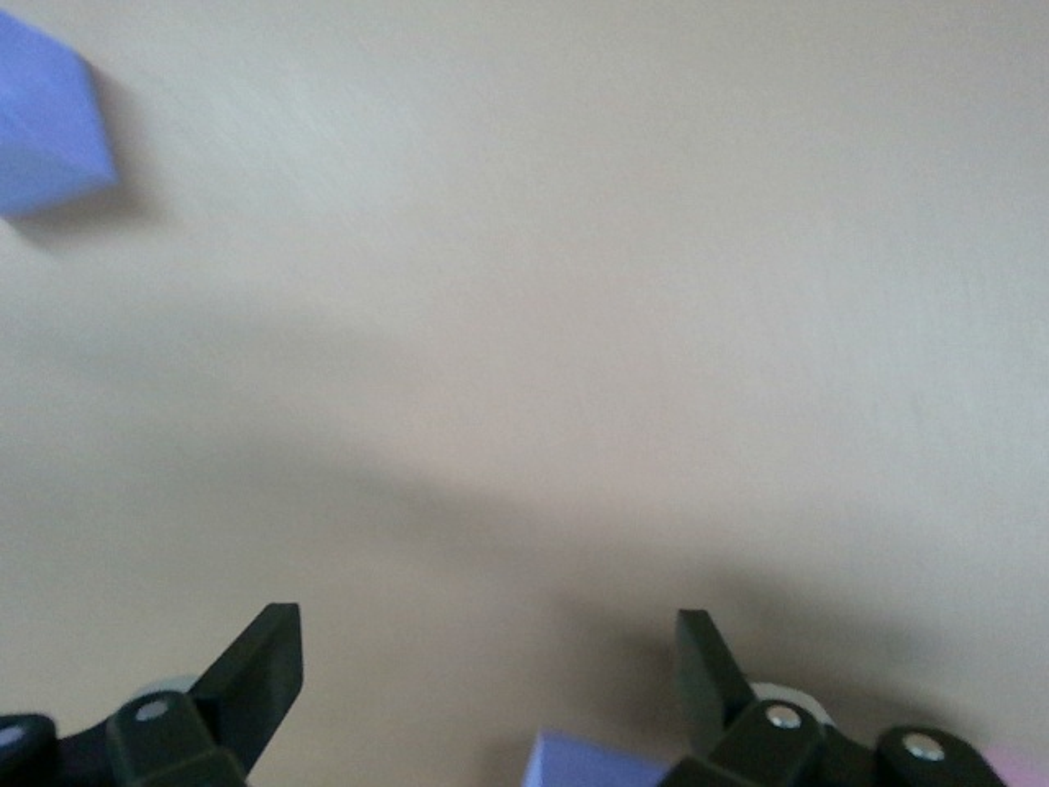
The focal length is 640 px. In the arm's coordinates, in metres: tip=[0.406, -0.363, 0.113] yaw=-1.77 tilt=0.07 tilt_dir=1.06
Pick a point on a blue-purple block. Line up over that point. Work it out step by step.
Blue-purple block: pixel (56, 159)
Spot straight below the gripper: (525, 520)
Offset right in the picture ~ -0.184 m
Offset up in the picture ~ 0.157 m
Picture right, in the arm's axes = (cos(yaw), sin(yaw)) = (cos(-1.77), sin(-1.77)) = (-0.198, -0.980)
Picture up, in the arm's axes = (-sin(yaw), cos(yaw)) = (0.980, -0.198)
Move = offset right * picture right + offset up * picture up = -0.184 * (-0.198, -0.980) + 0.157 * (0.980, -0.198) = (0.190, 0.149) m
Goal = tip + move = (0.406, -0.363) + (0.190, 0.149) = (0.596, -0.214) m
Distance to move = sqrt(0.190**2 + 0.149**2) = 0.241 m
Lined up to begin with (within 0.02 m)? 0.241 >= 0.02, so no
